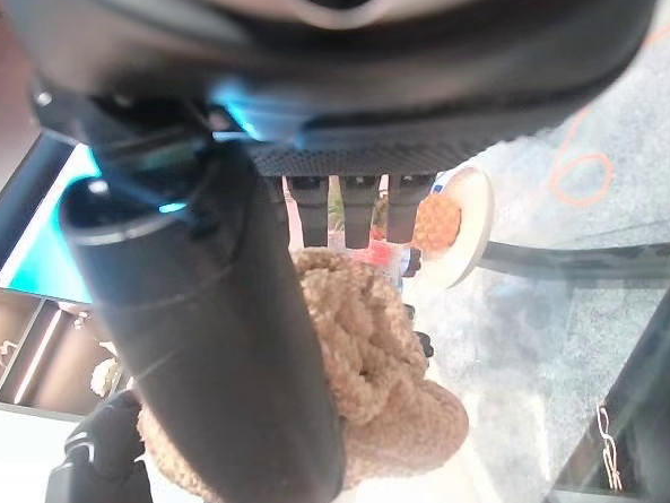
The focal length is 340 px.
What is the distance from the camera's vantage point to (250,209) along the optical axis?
5.1cm

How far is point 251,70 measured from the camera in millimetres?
45

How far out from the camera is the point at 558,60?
4.7cm

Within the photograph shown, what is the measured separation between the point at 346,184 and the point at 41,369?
174.4cm

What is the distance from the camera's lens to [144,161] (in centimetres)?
4.6

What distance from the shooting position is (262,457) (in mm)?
66

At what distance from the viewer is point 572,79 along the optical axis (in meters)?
0.050

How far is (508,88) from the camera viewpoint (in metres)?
0.050

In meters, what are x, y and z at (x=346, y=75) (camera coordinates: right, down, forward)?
(0.002, -0.023, 0.046)

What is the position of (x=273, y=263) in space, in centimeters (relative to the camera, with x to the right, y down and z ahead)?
(-1.0, 0.2, 5.5)

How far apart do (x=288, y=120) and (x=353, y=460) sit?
0.256 ft

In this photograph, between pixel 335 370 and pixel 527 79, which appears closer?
pixel 527 79

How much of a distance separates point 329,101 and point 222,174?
1.8 cm

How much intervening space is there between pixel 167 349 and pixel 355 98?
1.80 inches

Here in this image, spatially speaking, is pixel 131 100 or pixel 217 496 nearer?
pixel 131 100

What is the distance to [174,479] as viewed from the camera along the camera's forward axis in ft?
0.304

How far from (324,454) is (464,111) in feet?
0.237

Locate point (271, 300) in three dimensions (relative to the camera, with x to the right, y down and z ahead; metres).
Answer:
(-0.010, 0.008, 0.055)

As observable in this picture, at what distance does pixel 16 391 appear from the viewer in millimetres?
1265

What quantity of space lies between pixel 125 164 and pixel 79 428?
18.3 centimetres

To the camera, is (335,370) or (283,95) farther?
(335,370)
